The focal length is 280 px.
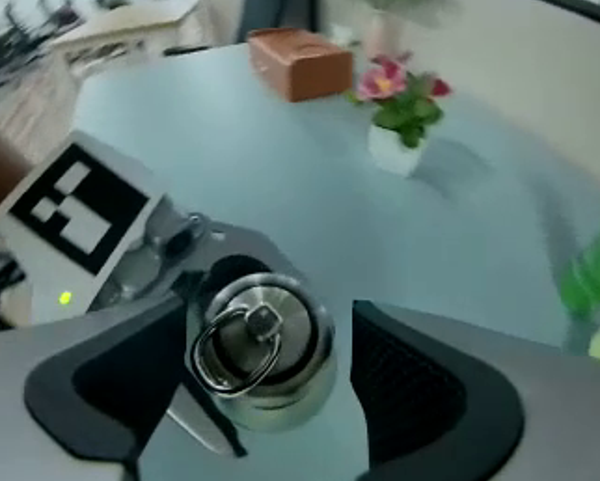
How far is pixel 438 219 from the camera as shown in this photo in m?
0.33

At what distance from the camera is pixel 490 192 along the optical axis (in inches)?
14.16

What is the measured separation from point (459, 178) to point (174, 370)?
0.41m

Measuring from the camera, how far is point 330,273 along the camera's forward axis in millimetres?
286

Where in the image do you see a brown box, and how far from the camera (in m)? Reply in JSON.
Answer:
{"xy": [300, 60], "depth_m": 0.421}

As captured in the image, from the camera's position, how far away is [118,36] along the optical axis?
0.97 meters

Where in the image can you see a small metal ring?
(230,340)

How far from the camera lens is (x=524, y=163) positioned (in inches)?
15.81

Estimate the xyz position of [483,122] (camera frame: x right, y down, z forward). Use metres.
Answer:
(0.363, -0.207, 0.466)

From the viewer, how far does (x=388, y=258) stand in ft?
0.98

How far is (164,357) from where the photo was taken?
0.08 meters

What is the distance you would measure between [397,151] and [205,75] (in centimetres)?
48.8

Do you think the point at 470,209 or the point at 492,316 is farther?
the point at 470,209

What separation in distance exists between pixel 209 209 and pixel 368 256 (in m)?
0.19

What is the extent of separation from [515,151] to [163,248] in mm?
546

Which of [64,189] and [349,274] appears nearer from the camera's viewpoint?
[64,189]

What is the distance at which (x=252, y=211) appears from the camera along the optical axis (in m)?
0.33

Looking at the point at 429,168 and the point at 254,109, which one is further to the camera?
the point at 254,109

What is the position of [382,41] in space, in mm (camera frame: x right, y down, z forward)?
(232, -496, 597)
